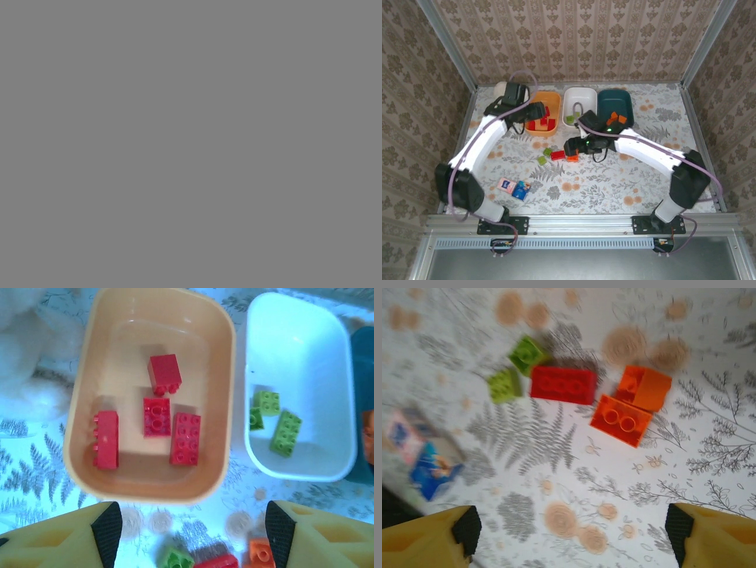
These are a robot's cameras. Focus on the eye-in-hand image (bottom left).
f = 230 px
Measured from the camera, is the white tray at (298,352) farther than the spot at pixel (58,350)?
yes
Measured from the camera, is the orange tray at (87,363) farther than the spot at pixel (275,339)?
no
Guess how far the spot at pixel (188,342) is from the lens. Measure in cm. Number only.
31.7
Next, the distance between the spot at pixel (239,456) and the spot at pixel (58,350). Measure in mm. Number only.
248
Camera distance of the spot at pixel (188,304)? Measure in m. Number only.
0.280
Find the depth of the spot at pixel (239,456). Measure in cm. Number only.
30.4
